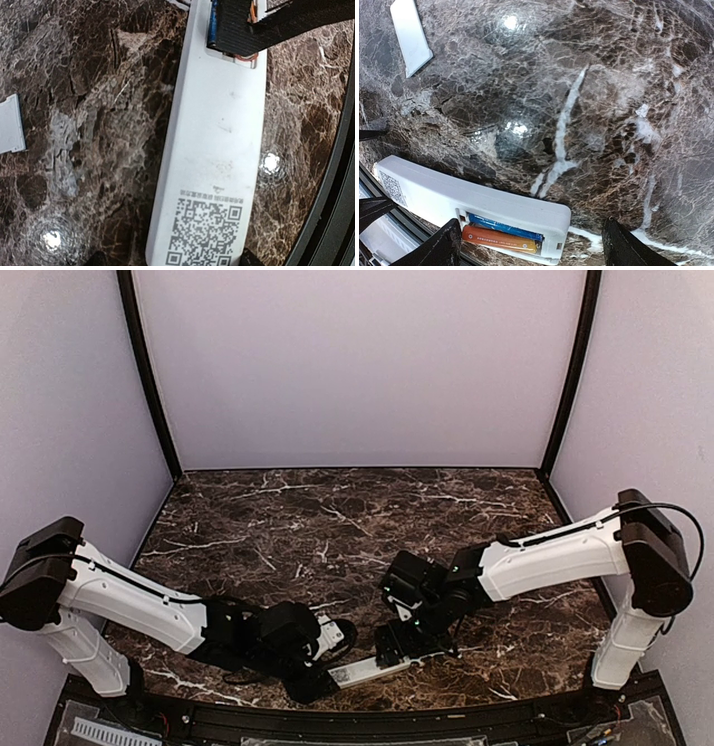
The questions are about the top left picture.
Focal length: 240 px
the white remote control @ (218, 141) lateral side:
Right
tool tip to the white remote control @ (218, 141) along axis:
1.6cm
